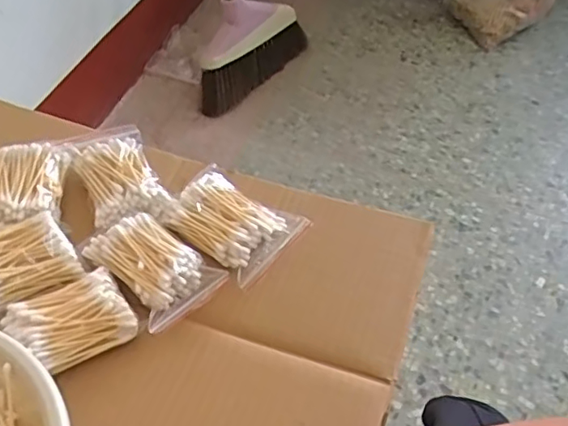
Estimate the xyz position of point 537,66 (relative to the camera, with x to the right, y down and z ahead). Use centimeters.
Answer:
(64.5, -37.2, 149.4)

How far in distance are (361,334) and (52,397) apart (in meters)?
0.210

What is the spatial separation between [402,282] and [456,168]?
833mm

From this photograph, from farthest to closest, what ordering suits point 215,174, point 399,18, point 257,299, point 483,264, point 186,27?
point 399,18, point 186,27, point 483,264, point 215,174, point 257,299

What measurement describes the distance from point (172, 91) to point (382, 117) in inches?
18.70

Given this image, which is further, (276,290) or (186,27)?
(186,27)

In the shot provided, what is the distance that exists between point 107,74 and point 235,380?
112.2 centimetres

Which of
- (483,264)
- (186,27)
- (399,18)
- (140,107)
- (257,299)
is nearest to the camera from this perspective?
(257,299)

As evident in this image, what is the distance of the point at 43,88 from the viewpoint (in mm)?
1383

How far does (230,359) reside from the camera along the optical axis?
414 mm

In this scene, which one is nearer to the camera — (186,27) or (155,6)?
(155,6)

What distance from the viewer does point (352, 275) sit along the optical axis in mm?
460

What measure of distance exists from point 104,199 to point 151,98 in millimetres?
879

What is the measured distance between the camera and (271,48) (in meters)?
1.335

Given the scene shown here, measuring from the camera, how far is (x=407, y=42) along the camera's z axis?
1.534 meters

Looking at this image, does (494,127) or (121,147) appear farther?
(494,127)

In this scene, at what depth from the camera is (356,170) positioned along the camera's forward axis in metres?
1.193

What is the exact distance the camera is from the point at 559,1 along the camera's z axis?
5.584 ft

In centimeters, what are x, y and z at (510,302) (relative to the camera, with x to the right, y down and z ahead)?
(39.1, 15.4, 101.2)

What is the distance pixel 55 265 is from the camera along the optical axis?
433 mm

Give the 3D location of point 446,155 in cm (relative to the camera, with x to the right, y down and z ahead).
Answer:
(34.5, -12.1, 124.4)

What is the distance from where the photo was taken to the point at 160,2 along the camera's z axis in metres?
1.270

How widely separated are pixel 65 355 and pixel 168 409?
78mm
